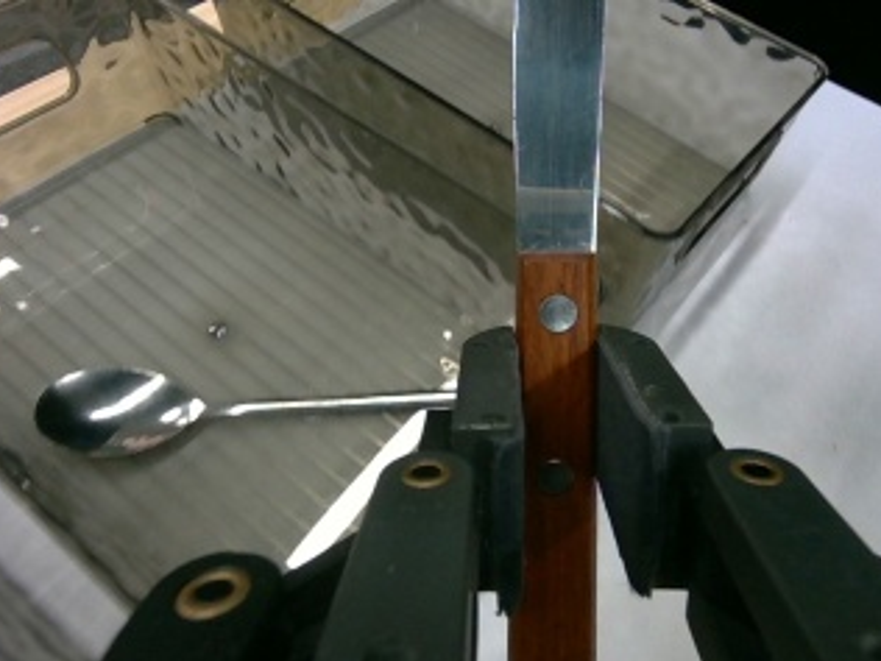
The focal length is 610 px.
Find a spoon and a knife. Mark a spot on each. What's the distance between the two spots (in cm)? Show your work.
Spoon: pixel (112, 411), depth ≈ 21.7 cm
Knife: pixel (564, 115), depth ≈ 8.5 cm
Gap across the image ≈ 16.0 cm
Depth gap = 21.7 − 8.5 = 13.2 cm
Distance = √(gap across the image² + depth gap²) = √(16.0² + 13.2²) = 20.7 cm
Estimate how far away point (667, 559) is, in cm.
7.4
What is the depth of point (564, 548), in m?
0.092
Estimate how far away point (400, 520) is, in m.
0.060
